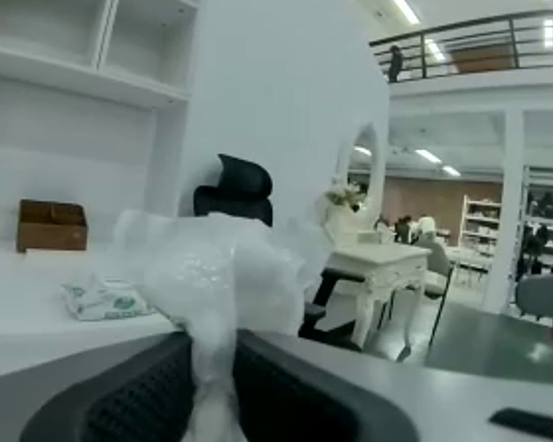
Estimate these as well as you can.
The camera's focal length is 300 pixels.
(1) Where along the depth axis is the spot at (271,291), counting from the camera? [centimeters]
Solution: 11.5 cm
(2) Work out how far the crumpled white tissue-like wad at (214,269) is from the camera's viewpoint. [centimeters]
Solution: 10.7 cm
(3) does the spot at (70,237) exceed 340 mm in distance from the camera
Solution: Yes
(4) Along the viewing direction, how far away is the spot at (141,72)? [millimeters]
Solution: 890 mm
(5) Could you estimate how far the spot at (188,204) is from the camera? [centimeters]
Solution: 110.5 cm
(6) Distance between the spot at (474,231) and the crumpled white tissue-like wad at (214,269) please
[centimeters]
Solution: 570.7 cm
